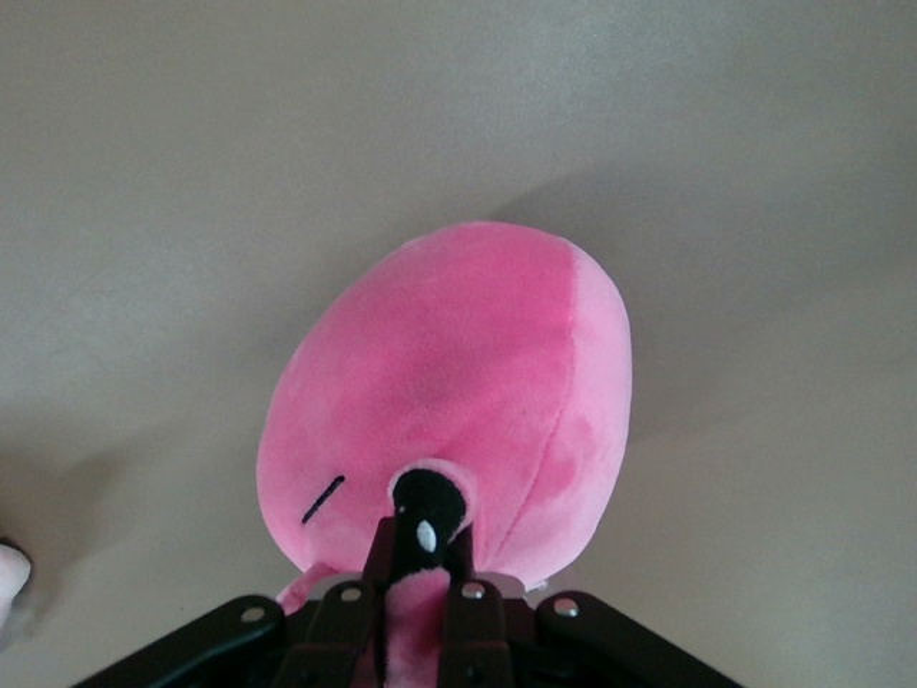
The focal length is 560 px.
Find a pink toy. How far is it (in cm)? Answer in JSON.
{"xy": [456, 393], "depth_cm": 16.1}
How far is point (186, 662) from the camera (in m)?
0.095
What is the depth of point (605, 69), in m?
0.267
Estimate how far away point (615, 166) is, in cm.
28.1
